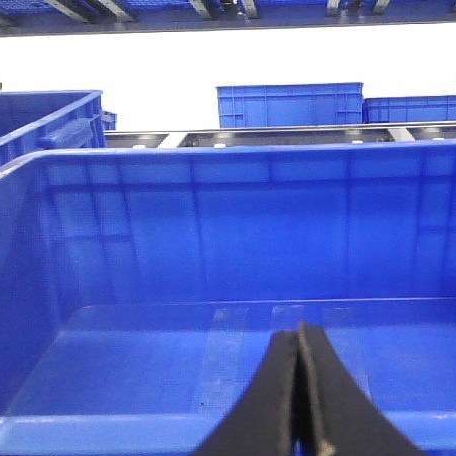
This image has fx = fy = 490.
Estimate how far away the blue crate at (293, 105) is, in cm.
129.5
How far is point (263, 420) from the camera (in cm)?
7.7
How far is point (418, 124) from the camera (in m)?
1.040
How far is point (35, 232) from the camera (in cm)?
41.6
